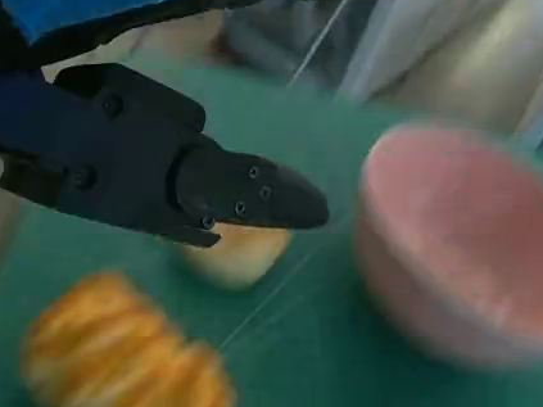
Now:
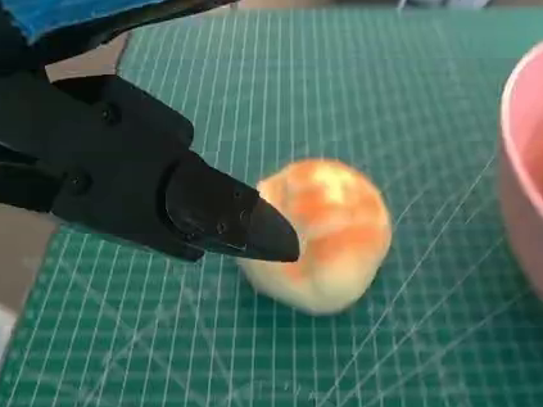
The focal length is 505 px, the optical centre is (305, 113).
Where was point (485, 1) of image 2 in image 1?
[352, 108]
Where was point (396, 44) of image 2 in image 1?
[294, 118]
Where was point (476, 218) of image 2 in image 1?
[338, 246]
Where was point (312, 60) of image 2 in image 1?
[232, 117]
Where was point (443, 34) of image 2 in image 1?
[329, 119]
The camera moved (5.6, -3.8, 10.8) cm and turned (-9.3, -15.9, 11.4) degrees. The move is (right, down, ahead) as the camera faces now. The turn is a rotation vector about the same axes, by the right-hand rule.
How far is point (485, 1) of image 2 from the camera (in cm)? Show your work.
Match in image 1: (352, 108)
Lens distortion: small
With the camera's turn undone = (352, 108) rotated by (9.3, 15.9, -11.4) degrees = (492, -3)
Shift in x = 492 - 485 = 7 px, too small to triangulate
Depth by eye ~ 146.9 cm
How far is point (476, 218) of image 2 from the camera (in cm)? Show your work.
Match in image 1: (338, 246)
Lens distortion: small
With the camera's turn undone = (338, 246) rotated by (9.3, 15.9, -11.4) degrees = (501, 143)
Shift in y = 143 - 218 = -75 px
Pixels from centre = 143 - 113 = 30 px
Depth = (focal length * move down - pixels from centre * move ahead) / shift = (505 * (-3.8) - 30 * 10.8) / (-75) = (-1919 - 324) / (-75) = -2243 / (-75) = 29.9 cm
